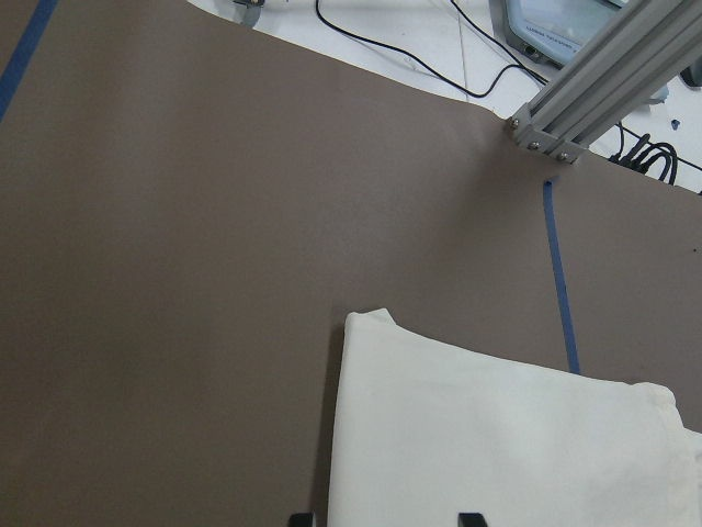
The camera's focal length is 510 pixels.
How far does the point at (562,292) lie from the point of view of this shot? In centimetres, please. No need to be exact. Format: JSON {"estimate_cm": 40}
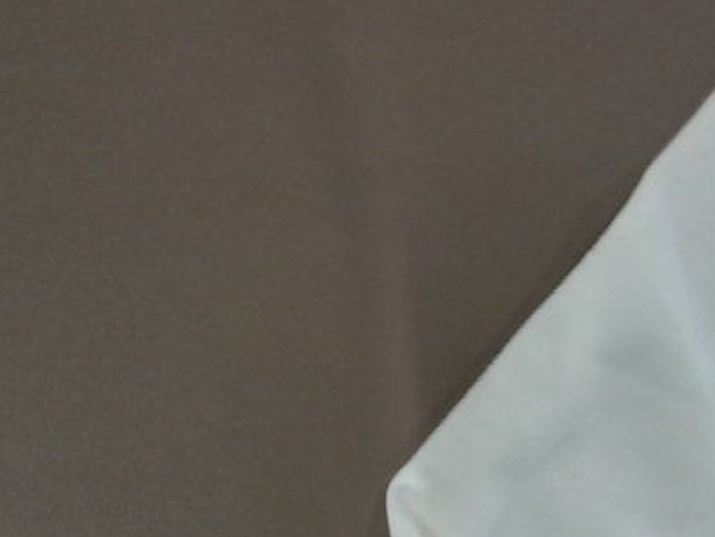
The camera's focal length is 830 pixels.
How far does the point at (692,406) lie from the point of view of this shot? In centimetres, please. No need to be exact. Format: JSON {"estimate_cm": 15}
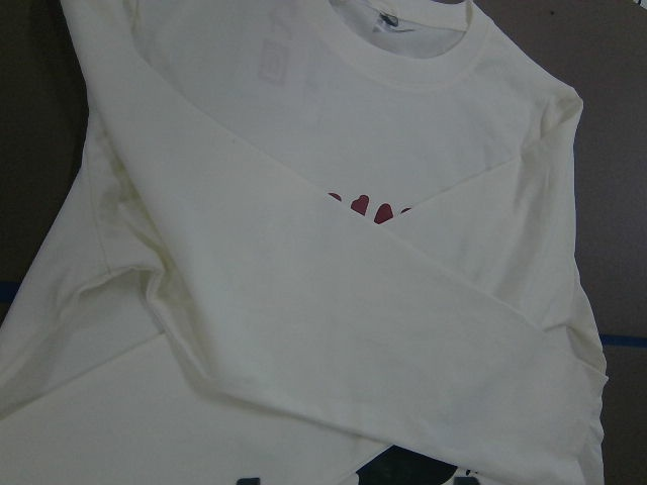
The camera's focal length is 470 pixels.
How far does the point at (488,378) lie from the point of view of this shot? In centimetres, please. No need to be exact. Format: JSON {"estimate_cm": 37}
